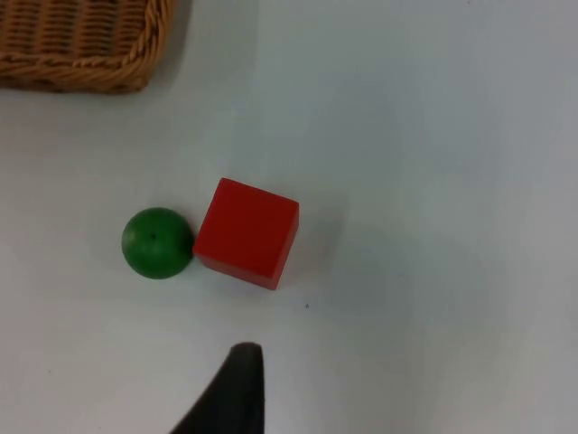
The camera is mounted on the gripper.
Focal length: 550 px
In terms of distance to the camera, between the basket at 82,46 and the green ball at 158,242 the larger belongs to the basket.
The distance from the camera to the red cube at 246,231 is 32.0 centimetres.
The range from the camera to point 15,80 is 37.7 centimetres.
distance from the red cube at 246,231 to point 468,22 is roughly 24.3 centimetres
